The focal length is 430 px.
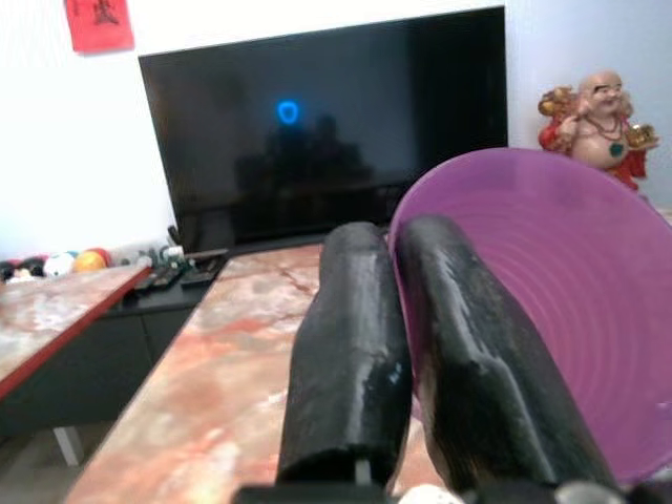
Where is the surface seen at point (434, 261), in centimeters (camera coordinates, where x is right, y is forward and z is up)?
(1.7, 7.4, -0.2)

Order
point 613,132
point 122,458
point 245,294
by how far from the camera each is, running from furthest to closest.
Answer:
point 613,132
point 245,294
point 122,458

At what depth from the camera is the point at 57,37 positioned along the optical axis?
4.381 feet

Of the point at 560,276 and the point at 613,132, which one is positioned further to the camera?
the point at 613,132

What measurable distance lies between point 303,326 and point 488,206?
0.072 meters

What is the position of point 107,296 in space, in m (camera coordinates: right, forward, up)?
(-0.412, 0.760, -0.086)

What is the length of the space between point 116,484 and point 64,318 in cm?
44.5

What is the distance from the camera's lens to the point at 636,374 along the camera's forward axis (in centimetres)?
10.0

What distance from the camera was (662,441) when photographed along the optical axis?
8.4 centimetres

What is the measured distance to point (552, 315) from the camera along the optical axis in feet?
0.399

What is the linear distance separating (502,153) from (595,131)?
1.400m

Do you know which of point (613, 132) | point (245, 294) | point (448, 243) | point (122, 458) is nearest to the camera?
point (448, 243)

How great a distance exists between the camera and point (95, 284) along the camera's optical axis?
0.844 meters

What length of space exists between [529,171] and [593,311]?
0.139 feet

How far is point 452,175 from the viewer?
0.343ft

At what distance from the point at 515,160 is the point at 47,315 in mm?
803

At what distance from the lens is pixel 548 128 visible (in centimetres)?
128.9

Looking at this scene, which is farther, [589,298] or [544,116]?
[544,116]

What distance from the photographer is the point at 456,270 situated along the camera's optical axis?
0.070 meters

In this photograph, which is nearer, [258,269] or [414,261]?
[414,261]

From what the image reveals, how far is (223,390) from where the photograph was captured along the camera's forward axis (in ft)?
1.397

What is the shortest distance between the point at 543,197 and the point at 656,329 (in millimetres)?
41

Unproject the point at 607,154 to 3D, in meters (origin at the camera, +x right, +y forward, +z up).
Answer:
(0.801, 1.231, 0.278)
